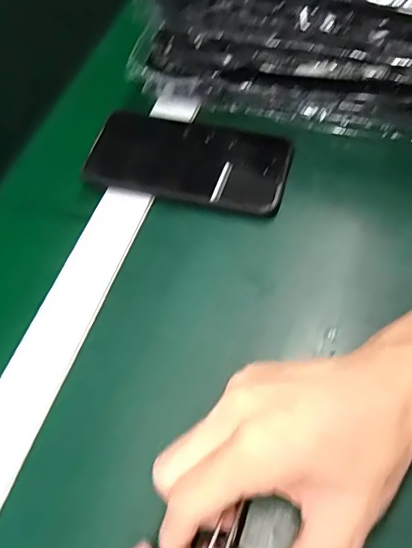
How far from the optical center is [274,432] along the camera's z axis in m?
0.254

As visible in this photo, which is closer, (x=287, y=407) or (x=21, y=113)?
(x=287, y=407)

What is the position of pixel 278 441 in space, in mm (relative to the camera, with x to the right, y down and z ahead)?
(35, 77, 253)

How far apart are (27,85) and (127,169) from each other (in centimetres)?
49.8

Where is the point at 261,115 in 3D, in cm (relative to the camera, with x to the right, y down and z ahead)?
(4.8, -13.5, 42.2)

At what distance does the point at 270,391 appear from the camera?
267 millimetres

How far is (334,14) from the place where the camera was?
12.81 inches

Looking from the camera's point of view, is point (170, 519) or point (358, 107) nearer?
point (170, 519)

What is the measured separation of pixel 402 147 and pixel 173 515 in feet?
1.033

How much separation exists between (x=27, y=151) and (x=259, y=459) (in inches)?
13.83

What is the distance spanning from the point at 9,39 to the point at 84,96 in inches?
16.23

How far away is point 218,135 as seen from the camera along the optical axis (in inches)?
16.31

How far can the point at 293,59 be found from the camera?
14.47 inches

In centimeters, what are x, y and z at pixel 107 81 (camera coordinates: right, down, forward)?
(-8.5, -17.0, 44.0)

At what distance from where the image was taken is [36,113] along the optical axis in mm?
831

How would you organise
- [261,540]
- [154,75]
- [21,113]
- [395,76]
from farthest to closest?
[21,113] > [154,75] > [395,76] > [261,540]

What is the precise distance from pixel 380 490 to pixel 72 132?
375 millimetres

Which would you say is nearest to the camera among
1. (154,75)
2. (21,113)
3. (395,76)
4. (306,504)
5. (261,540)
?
(306,504)

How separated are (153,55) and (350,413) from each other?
317mm

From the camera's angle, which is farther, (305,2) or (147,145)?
(147,145)

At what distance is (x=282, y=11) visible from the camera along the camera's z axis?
13.33 inches

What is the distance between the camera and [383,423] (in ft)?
0.845

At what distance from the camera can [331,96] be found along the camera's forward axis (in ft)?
1.267
